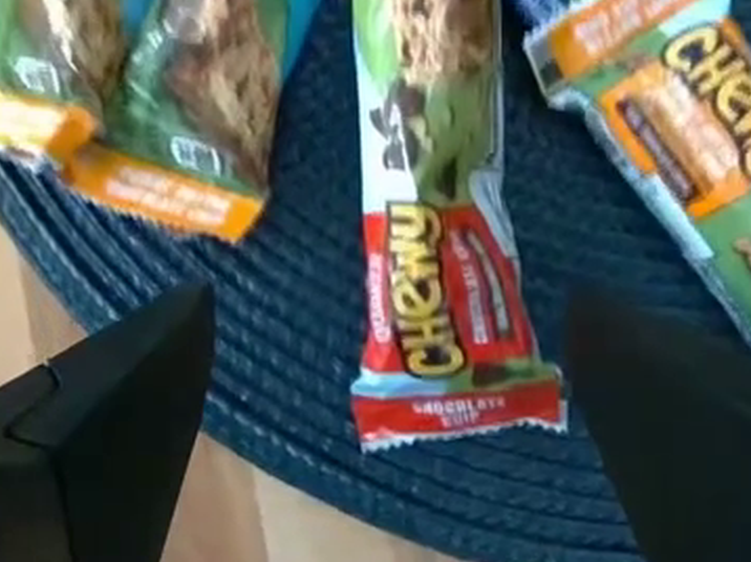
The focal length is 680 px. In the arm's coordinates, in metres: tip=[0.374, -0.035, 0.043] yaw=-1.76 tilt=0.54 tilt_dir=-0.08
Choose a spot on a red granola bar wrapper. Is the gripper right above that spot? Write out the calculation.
Red granola bar wrapper: pixel (456, 380)
Going straight down, the gripper lands at: (404, 320)
Offset right in the picture ≈ 0.009 m
Offset up in the picture ≈ -0.011 m
Picture right, in the arm's axes = (cos(yaw), sin(yaw)) = (cos(-1.76), sin(-1.76)) = (-0.188, -0.982)
Picture up, in the arm's axes = (-sin(yaw), cos(yaw)) = (0.982, -0.188)
Move = offset right × picture right + offset up × picture up = 0.009 × (-0.188, -0.982) + (-0.011) × (0.982, -0.188) = (-0.012, -0.007) m
Target = tip + move = (0.374, -0.035) + (-0.012, -0.007) = (0.362, -0.042) m
Length of the move = √((-0.012)² + (-0.007)²) = 0.014 m
Lined up (within 0.02 m)? 0.014 < 0.02, so yes
